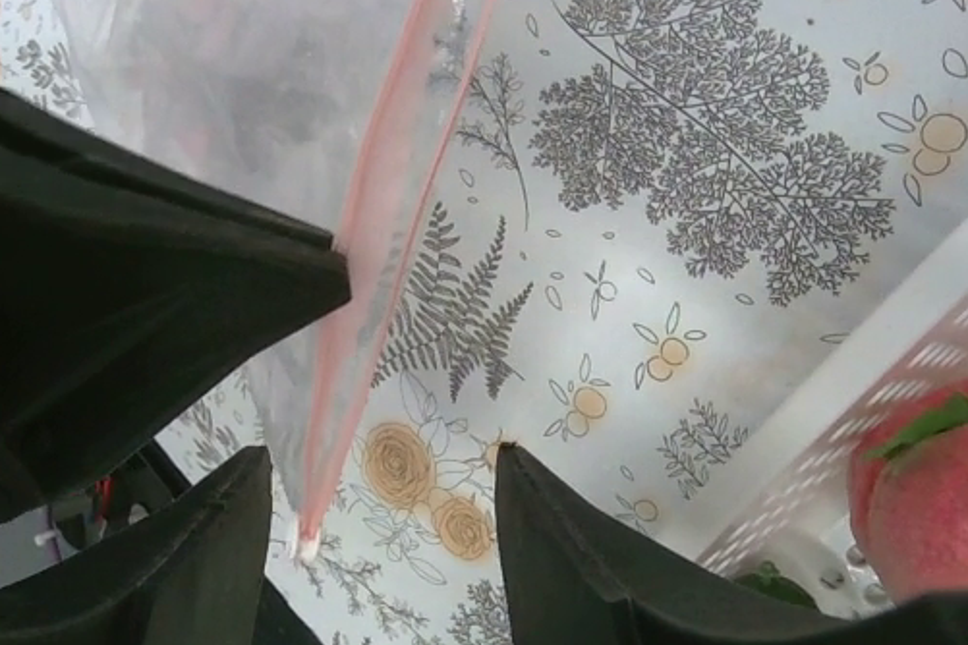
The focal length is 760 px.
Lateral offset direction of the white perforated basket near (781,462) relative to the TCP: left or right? right
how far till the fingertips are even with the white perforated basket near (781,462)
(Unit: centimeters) 0.7
